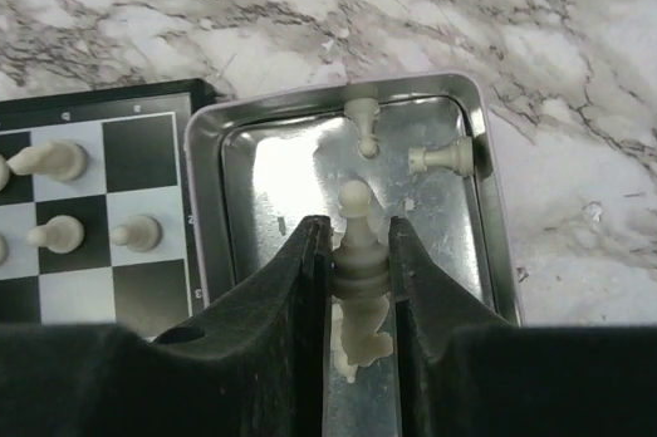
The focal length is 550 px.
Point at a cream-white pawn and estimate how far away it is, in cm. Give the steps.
Pixel: (58, 236)
Endpoints: (27, 234), (83, 234)
Apparent size = 83 - 27 = 56 px
True size ~ 2.3 cm
Depth = focal length * true size / apparent size = 550 * 2.3 / 56 = 22.6 cm
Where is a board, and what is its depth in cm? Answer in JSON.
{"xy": [94, 284], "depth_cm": 23.3}
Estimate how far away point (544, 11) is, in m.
0.261
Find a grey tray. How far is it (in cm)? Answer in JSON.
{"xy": [273, 155], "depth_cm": 25.3}
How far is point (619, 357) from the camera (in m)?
0.032
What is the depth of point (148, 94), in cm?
24.1
